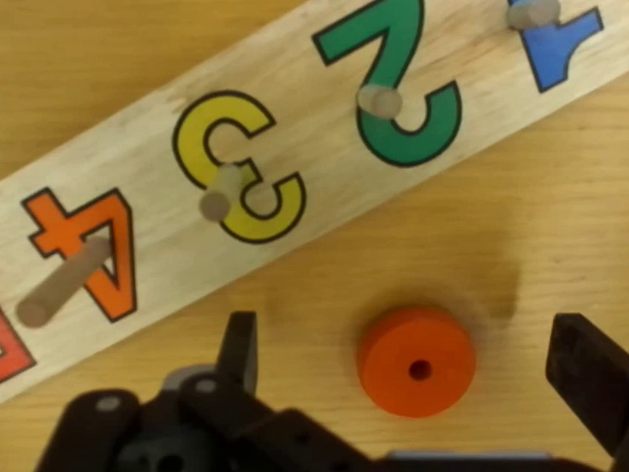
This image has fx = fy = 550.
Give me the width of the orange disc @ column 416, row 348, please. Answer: Approximately 37 mm.
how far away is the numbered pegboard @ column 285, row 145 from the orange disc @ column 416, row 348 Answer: Approximately 74 mm.
